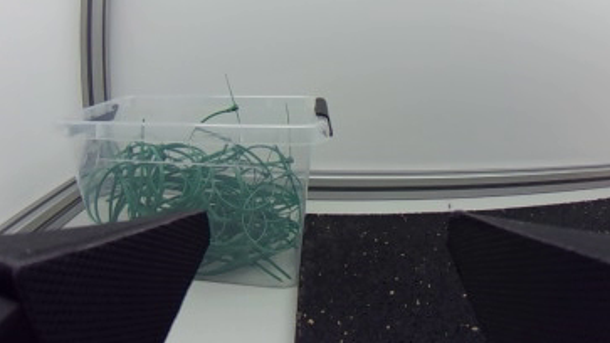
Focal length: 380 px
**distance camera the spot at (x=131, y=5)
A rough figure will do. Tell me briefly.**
It's roughly 564 mm from the lens.

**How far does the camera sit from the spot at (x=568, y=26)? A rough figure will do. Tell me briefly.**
That's 551 mm.

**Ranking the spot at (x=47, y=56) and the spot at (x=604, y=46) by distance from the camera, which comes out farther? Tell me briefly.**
The farther one is the spot at (x=604, y=46).

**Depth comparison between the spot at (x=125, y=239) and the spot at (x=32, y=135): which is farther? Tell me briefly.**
That's the spot at (x=32, y=135).

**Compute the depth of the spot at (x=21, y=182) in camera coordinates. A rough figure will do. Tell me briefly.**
Roughly 427 mm.

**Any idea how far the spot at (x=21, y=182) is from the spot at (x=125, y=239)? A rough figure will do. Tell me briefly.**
Looks like 508 mm.

